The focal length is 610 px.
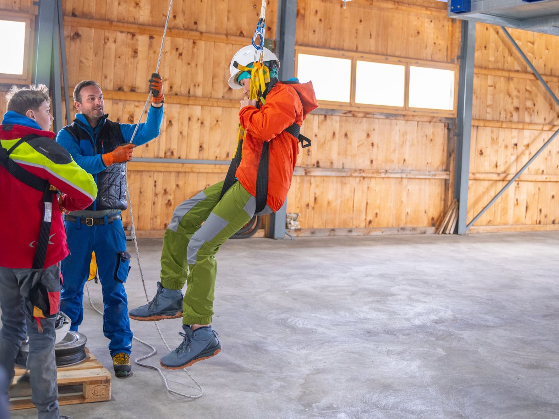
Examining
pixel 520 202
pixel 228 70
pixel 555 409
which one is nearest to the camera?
pixel 555 409

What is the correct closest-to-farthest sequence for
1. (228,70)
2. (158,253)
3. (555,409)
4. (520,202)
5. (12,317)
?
(12,317) → (555,409) → (158,253) → (228,70) → (520,202)

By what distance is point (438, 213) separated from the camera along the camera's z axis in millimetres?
13767

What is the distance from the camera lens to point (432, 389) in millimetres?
4555

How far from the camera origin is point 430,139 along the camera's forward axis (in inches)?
529

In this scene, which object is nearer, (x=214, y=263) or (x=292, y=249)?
(x=214, y=263)

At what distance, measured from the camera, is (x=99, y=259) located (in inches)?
177

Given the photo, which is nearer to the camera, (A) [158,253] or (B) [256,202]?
(B) [256,202]

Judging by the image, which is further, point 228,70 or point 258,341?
point 228,70

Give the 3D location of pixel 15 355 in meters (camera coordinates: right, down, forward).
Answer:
(-1.50, 0.83, 3.45)

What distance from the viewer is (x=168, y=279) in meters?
4.02

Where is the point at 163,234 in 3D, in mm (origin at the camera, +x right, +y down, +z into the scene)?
(-2121, 461, 11117)

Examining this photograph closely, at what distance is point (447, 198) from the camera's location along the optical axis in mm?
13720

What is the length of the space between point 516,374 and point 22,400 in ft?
12.2

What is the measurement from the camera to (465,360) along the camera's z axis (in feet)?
17.2

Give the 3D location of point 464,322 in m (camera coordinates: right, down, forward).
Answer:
(1.97, 1.20, 6.47)

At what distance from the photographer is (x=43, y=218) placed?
10.9ft

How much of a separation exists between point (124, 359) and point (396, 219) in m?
9.51

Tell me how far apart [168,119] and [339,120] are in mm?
3549

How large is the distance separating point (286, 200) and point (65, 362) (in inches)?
318

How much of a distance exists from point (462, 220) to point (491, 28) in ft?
14.5

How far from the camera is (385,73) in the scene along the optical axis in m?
12.8

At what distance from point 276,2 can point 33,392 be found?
9787 mm
